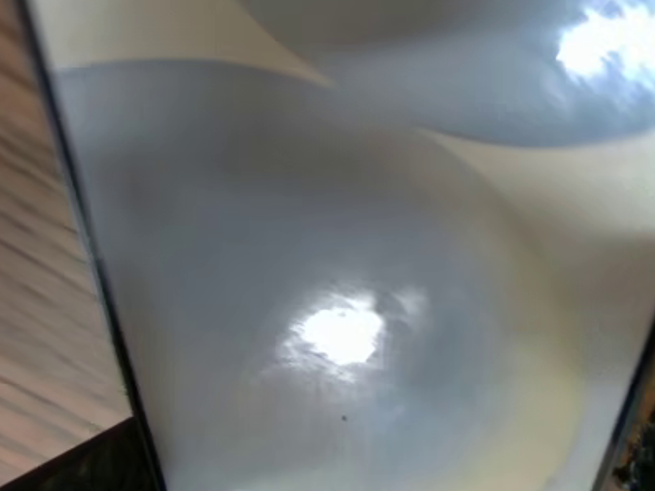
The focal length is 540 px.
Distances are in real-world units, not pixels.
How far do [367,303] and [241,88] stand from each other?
1.32 inches

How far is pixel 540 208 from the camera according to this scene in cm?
6.7

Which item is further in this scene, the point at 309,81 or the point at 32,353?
the point at 32,353

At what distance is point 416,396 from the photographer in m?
0.08

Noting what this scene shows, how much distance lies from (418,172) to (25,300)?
6.4 centimetres

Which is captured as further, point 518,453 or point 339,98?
point 518,453

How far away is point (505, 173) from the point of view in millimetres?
66

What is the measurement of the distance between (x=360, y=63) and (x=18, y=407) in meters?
0.09

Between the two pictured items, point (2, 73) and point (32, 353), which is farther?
point (32, 353)

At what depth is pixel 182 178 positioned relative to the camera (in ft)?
0.24

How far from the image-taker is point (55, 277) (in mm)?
86

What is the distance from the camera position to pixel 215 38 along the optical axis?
6.5 centimetres

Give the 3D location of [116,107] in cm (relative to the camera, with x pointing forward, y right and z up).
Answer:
(7.1, -2.6, 1.7)

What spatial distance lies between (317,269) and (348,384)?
2.1 centimetres

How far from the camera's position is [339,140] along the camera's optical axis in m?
0.07

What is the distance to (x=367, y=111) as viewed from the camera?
0.214ft

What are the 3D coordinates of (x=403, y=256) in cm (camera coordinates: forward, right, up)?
(7.3, 1.1, -0.1)

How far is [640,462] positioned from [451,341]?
44 millimetres

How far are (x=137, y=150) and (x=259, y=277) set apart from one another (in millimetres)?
23

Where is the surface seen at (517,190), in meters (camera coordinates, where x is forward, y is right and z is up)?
(0.067, 0.024, 0.007)

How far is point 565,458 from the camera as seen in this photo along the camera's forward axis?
0.286 ft
